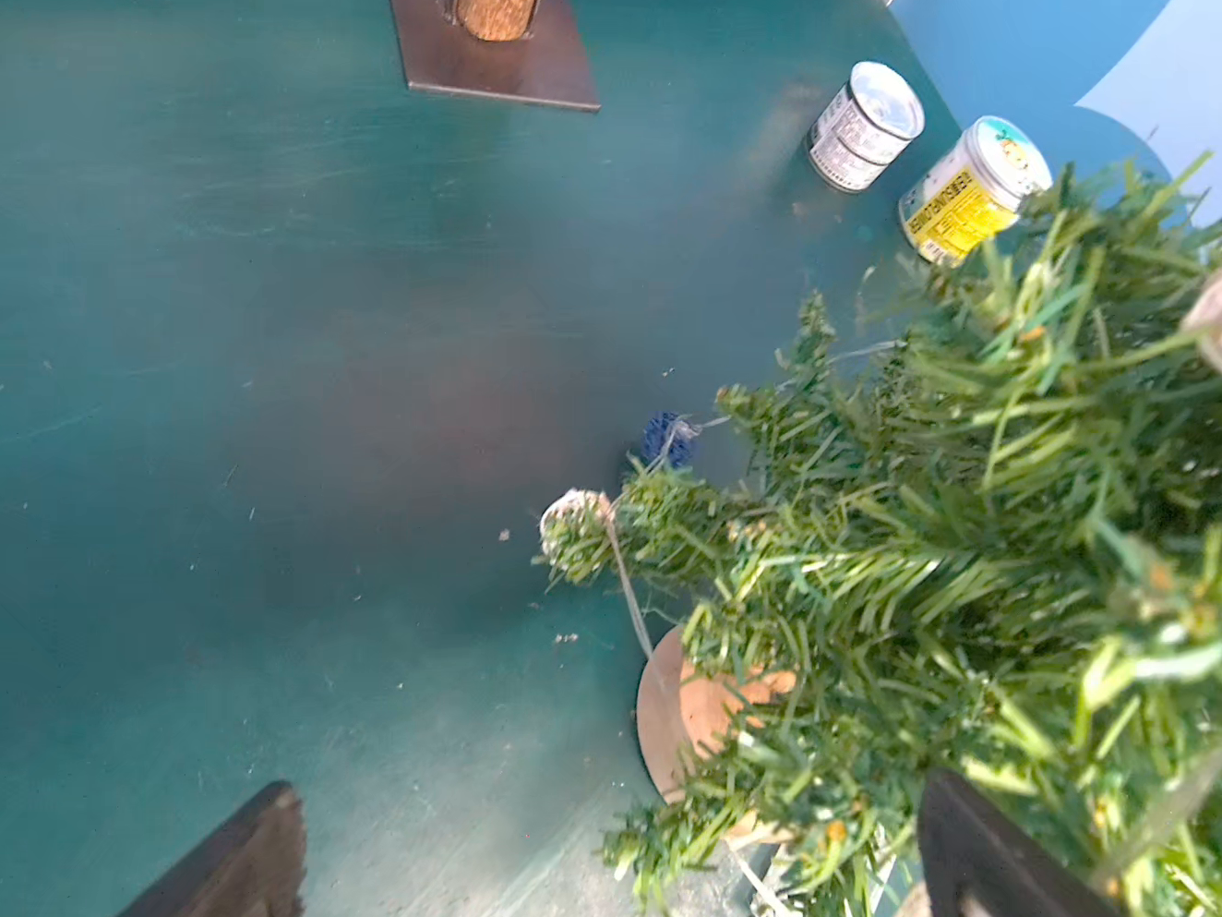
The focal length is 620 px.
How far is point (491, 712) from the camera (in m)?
0.298
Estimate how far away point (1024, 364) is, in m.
0.114
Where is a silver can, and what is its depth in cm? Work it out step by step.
Pixel: (873, 117)
Opposite edges: (832, 99), (895, 158)
Apparent size = sqrt((895 - 832)^2 + (158 - 99)^2) = 86 px
Actual size: about 6.9 cm
Depth = focal length * actual size / apparent size = 620 * 6.9 / 86 = 49.7 cm
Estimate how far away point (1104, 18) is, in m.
0.578
